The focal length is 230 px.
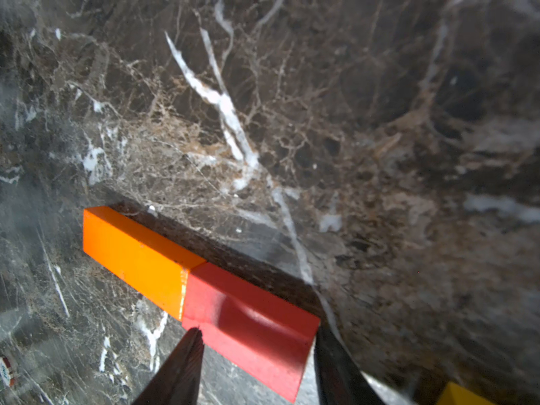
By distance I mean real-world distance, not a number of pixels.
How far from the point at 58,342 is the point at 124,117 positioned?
8.94 inches

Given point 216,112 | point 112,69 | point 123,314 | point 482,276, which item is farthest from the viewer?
point 123,314

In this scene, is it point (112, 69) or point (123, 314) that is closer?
point (112, 69)

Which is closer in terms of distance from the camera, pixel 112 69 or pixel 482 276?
pixel 482 276

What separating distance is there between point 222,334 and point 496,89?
12.3 cm

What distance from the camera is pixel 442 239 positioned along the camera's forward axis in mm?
77

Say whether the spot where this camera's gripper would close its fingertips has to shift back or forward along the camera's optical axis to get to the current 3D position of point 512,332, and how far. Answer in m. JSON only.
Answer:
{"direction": "back", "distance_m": 0.021}

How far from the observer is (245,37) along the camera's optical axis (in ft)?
0.31

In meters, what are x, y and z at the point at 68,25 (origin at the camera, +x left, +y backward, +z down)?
(0.132, -0.142, -0.108)

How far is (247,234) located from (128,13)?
0.420 ft

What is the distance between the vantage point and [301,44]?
0.285 feet

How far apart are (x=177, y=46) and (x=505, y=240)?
145 millimetres

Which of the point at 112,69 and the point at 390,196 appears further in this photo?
the point at 112,69

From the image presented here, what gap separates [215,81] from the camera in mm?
103

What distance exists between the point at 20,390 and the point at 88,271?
0.28 m

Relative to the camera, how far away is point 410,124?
7.7 centimetres

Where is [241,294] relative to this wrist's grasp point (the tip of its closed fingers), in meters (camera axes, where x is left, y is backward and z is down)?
(0.007, -0.003, -0.016)

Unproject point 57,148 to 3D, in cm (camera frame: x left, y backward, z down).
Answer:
(16.4, -16.4, -3.9)

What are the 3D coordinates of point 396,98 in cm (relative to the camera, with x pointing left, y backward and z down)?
(-4.0, -7.7, -3.1)

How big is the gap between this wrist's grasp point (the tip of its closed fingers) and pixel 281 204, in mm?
53

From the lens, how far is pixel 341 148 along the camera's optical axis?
0.281 ft

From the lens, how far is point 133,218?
0.453ft

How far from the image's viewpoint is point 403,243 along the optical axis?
3.20 inches

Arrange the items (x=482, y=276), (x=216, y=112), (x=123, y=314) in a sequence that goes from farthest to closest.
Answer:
1. (x=123, y=314)
2. (x=216, y=112)
3. (x=482, y=276)

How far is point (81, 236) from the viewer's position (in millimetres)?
166

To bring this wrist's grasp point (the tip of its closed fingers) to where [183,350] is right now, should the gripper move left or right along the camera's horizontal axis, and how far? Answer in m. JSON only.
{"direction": "left", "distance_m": 0.024}

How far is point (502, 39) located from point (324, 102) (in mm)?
47
